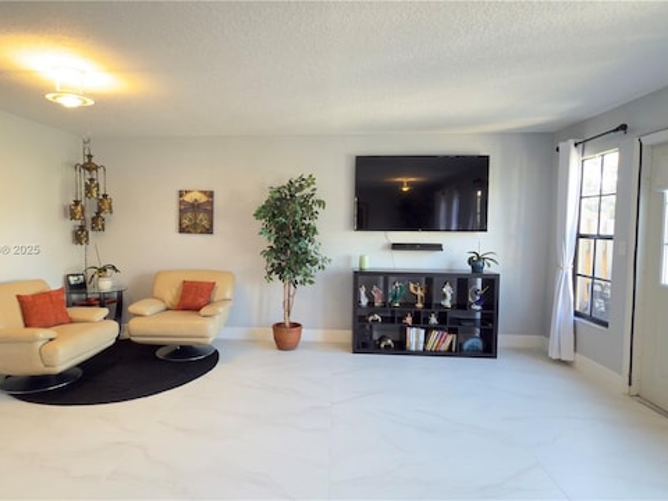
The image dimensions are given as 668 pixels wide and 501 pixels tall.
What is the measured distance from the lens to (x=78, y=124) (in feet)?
13.3

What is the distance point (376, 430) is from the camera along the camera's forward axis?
2728mm

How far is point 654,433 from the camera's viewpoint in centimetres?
285

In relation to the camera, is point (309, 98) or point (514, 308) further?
point (514, 308)

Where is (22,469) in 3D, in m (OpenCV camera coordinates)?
(-1.74, 1.22, 2.13)

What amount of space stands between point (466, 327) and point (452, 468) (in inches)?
89.3

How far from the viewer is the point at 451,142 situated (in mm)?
4612

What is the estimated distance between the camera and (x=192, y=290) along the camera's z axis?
4303 millimetres

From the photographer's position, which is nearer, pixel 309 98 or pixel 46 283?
pixel 309 98

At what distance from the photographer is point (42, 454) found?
2280mm

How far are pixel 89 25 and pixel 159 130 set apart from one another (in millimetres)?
2397

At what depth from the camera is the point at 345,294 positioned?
15.6ft

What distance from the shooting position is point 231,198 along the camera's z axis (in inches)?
186

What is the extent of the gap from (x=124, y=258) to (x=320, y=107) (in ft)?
9.98

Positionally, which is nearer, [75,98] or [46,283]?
[75,98]

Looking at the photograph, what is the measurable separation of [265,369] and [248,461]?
4.91 ft

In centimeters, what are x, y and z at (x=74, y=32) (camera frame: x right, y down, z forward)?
(-141, -118, 209)

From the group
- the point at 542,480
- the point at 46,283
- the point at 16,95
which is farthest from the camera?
the point at 46,283

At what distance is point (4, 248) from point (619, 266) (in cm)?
548

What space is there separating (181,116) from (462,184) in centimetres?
304

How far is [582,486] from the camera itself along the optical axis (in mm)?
2241

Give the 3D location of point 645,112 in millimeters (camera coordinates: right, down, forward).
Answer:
(2416, -1081, 3331)

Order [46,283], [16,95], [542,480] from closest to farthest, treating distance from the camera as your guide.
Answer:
[542,480] → [16,95] → [46,283]
